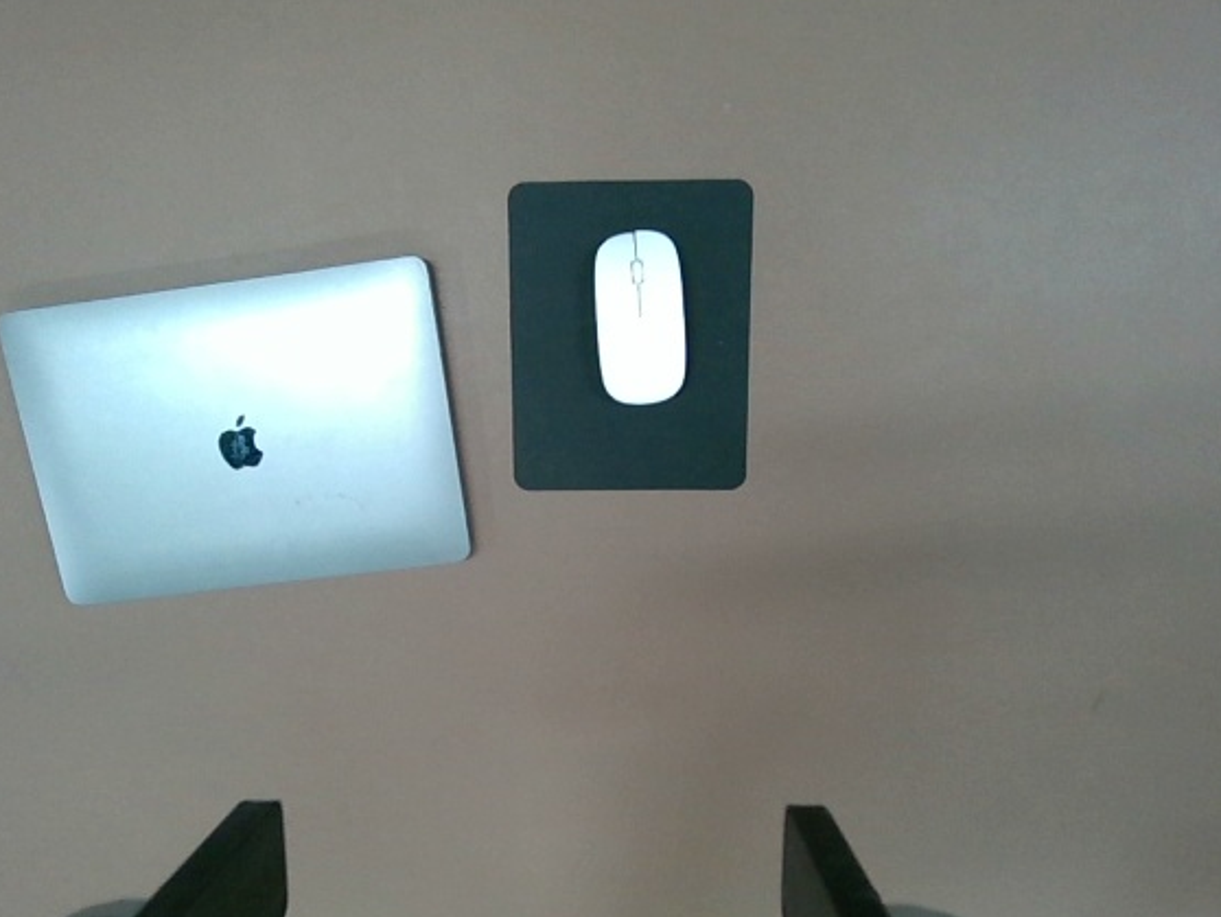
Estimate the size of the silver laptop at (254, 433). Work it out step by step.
Actual size ~ 30.6 cm
Edge pixels: (32, 464), (449, 407)
Apparent size = sqrt((449 - 32)**2 + (464 - 407)**2) = 421 px
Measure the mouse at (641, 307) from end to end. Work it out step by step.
Actual size ~ 11.3 cm
Edge pixels: (641, 230), (641, 403)
Apparent size = 403 - 230 = 173 px
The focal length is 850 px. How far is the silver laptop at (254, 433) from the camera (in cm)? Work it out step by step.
Distance = focal length * actual size / apparent size = 850 * 30.6 / 421 = 61.8 cm
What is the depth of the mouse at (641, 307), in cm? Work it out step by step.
Distance = focal length * actual size / apparent size = 850 * 11.3 / 173 = 55.5 cm
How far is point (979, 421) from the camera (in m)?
0.592
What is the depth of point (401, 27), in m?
0.548
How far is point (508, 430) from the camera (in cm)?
59.9
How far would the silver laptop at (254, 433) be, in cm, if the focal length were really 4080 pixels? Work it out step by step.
Distance = focal length * actual size / apparent size = 4080 * 30.6 / 421 = 296.6 cm
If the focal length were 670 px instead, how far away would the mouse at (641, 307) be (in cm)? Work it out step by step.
Distance = focal length * actual size / apparent size = 670 * 11.3 / 173 = 43.8 cm
